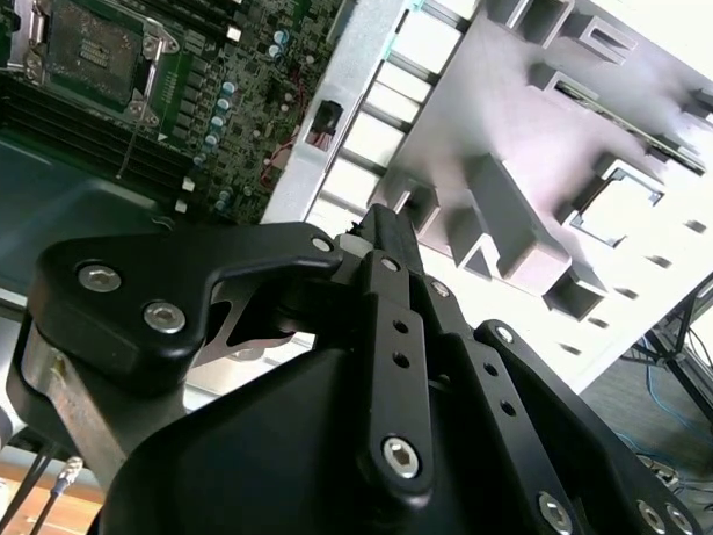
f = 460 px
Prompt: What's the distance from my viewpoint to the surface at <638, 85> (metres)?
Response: 0.325 m

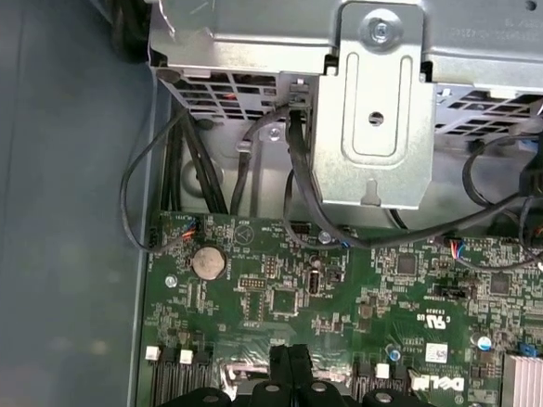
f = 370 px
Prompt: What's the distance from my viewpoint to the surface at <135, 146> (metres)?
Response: 0.206 m

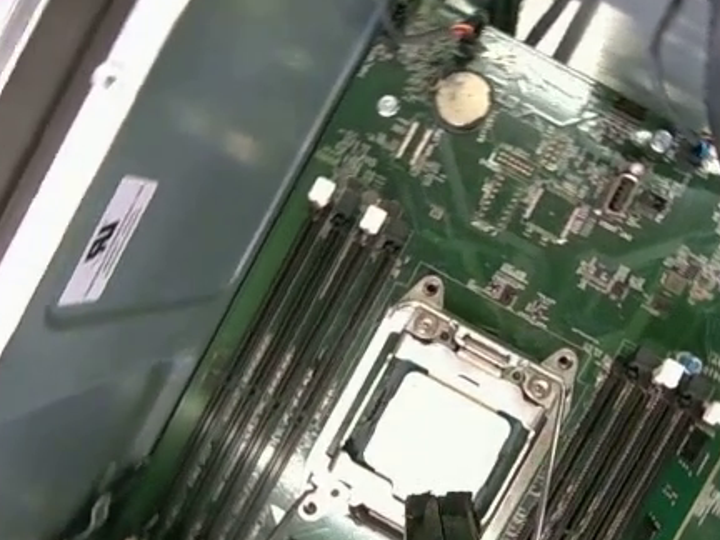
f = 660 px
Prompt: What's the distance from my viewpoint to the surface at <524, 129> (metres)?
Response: 0.240 m

